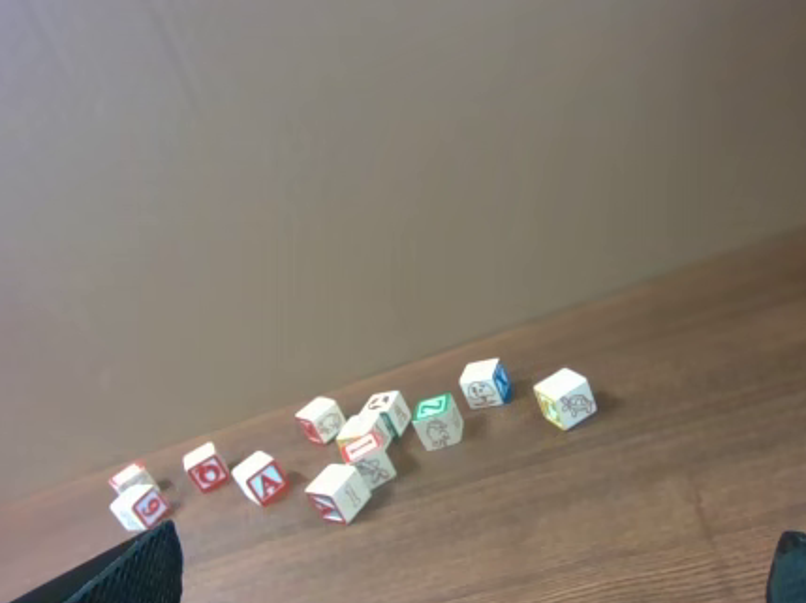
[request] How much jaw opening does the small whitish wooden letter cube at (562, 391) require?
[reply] 4.0 cm.
